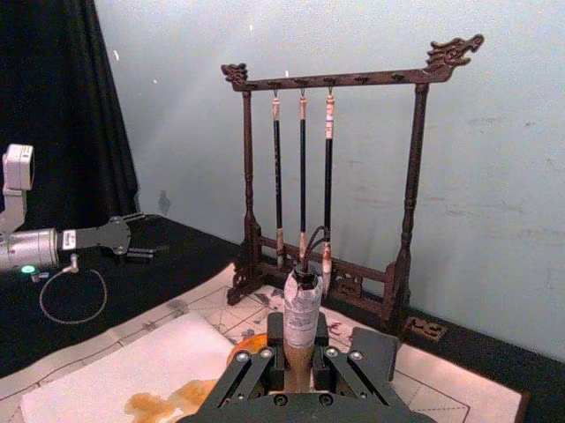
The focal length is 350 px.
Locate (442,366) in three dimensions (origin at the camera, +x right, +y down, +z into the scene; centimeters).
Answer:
(19.9, 18.9, 42.2)

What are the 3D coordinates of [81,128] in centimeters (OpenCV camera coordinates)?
(-57.1, -24.1, 99.2)

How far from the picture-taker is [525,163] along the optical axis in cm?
40.3

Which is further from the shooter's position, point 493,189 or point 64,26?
point 64,26

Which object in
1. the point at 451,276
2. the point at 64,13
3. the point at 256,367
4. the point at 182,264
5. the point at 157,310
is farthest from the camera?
the point at 64,13

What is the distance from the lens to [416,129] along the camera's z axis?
14.32 inches

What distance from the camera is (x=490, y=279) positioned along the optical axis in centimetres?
46.3

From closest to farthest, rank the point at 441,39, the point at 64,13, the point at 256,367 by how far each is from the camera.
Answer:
the point at 256,367
the point at 441,39
the point at 64,13

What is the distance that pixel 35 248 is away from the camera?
459 millimetres

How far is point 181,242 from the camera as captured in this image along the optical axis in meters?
0.834

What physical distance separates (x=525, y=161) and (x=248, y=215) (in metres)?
0.376

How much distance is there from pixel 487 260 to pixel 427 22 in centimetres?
31.7

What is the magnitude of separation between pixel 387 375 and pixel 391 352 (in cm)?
3.2

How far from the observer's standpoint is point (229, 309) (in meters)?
0.560

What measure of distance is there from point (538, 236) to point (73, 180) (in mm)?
1086

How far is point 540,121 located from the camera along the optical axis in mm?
383

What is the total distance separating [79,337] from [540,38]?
697 millimetres

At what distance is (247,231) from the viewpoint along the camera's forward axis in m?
0.560

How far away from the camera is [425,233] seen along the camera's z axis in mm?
506

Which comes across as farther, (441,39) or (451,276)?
(451,276)

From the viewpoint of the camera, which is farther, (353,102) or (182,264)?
(182,264)

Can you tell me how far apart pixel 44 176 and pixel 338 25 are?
87.0 cm

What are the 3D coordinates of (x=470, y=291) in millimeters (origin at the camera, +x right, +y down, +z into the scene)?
(267, 112, 484)
